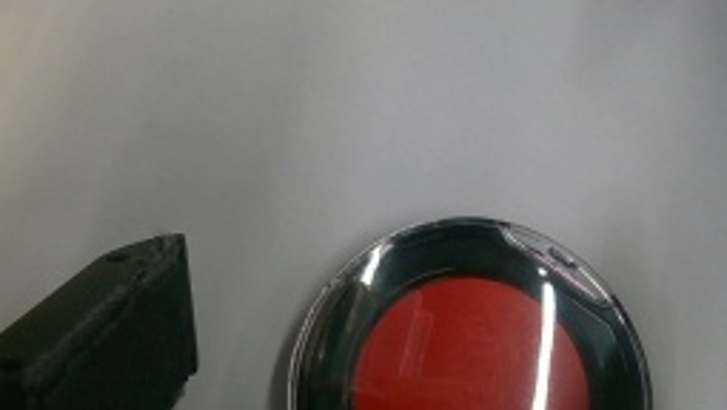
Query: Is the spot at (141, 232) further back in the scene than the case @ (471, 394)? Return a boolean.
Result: true
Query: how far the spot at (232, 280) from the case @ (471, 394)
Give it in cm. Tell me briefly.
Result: Measured point to point, the spot at (232, 280) and the case @ (471, 394) are 5.1 cm apart.
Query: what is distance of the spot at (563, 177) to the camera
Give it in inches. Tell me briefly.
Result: The z-distance from the camera to the spot at (563, 177) is 5.0 in.
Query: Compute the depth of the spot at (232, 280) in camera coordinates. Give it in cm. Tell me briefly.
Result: Along the camera's viewing axis, the spot at (232, 280) is 12.2 cm out.
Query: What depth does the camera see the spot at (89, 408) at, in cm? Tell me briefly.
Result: The range from the camera to the spot at (89, 408) is 6.6 cm.
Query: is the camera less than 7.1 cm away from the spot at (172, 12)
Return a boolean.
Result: false
